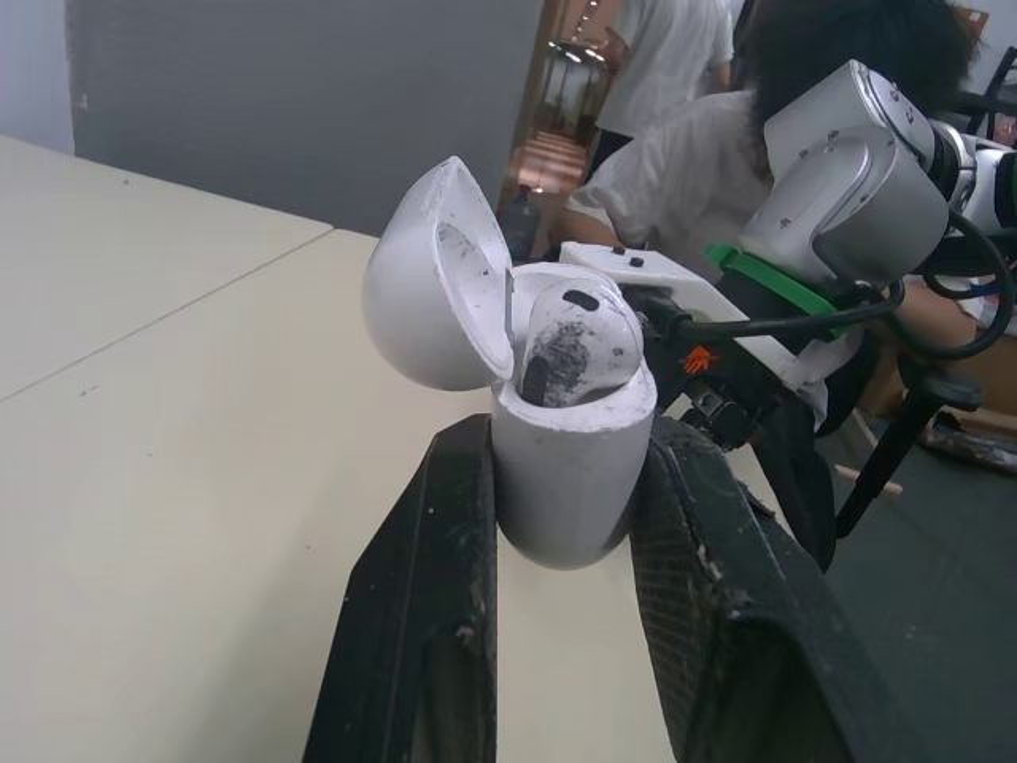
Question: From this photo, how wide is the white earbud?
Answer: 0.5 inches

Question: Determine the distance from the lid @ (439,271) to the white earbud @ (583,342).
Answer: 0.7 inches

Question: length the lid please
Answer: 1.1 inches

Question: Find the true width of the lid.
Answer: 0.7 inches

